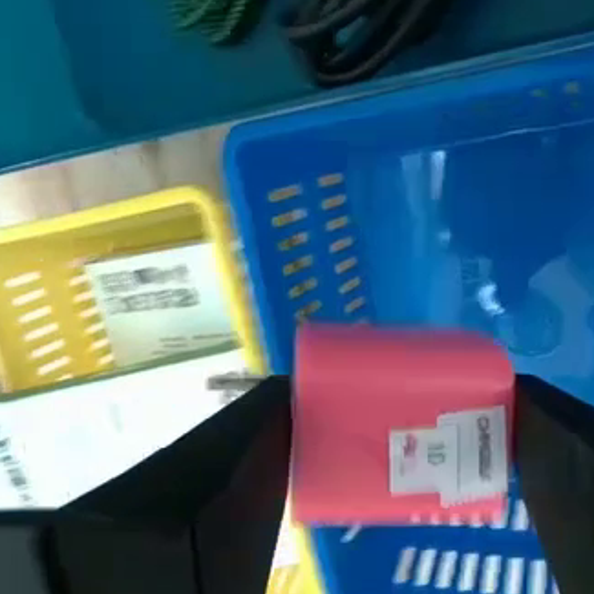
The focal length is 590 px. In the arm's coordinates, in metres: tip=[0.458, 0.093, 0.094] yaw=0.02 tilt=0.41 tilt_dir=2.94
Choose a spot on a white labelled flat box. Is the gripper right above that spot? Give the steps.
White labelled flat box: pixel (148, 304)
Where the gripper would land: (406, 403)
Offset right in the image ≈ -0.128 m
Offset up in the image ≈ -0.013 m, ignoring height (the point only appears above the landing spot because of the viewpoint)
Image right, in the arm's axes = (cos(yaw), sin(yaw)) = (cos(0.02), sin(0.02)) = (1.000, 0.020)
Image up, in the arm's axes = (-sin(yaw), cos(yaw)) = (-0.020, 1.000)
Move = offset right × image right + offset up × image up = -0.128 × (1.000, 0.020) + (-0.013) × (-0.020, 1.000) = (-0.128, -0.016) m
Goal = tip + move = (0.458, 0.093) + (-0.128, -0.016) = (0.330, 0.077) m
Length of the move = √((-0.128)² + (-0.016)²) = 0.129 m
Lined up (within 0.02 m)? 0.129 ≥ 0.02, so no
